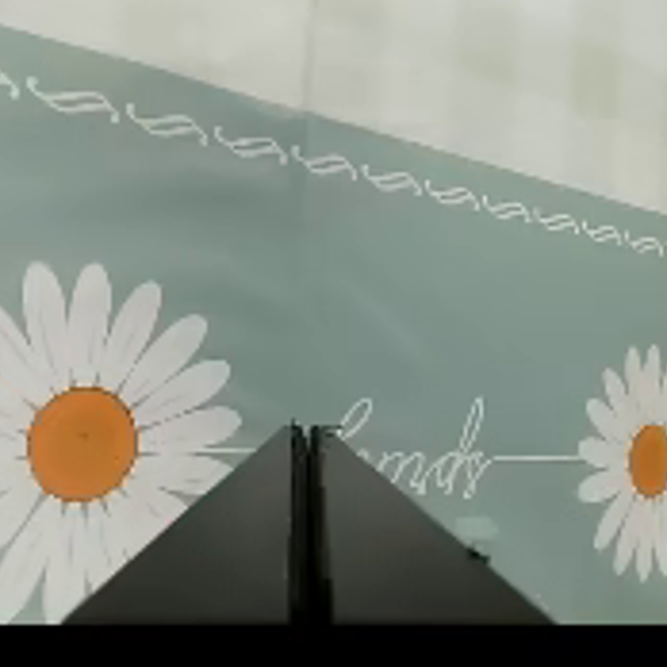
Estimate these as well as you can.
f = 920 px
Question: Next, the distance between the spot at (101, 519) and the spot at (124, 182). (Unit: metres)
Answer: approx. 0.114 metres

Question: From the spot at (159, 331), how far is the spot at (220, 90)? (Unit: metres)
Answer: approx. 0.092 metres

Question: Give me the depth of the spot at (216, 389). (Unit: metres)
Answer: approx. 0.332 metres

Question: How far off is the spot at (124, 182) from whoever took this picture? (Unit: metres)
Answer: approx. 0.313 metres

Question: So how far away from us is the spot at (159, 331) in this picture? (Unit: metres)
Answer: approx. 0.320 metres

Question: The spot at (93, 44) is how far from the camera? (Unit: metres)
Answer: approx. 0.306 metres

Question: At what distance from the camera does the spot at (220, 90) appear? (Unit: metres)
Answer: approx. 0.335 metres

